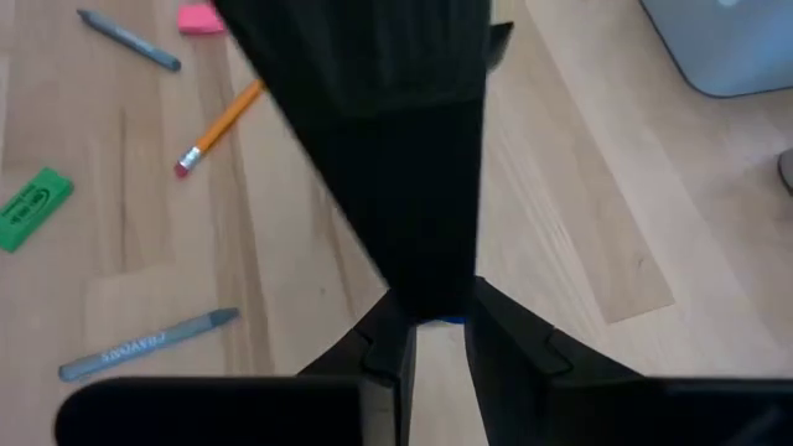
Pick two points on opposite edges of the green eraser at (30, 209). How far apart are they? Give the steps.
Physical size: about 2.1 cm
Endpoints: (16, 194), (42, 221)
Size in the image = sqrt((42 - 16)^2 + (221 - 194)^2) = 37 px
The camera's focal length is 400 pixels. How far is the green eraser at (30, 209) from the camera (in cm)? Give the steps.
Distance = focal length * physical size / size in the image = 400 * 2.1 / 37 = 22.7 cm
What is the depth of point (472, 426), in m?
0.207
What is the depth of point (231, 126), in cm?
26.1
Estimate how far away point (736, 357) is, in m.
0.230
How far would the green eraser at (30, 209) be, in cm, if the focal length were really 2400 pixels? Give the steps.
Distance = focal length * physical size / size in the image = 2400 * 2.1 / 37 = 136.2 cm
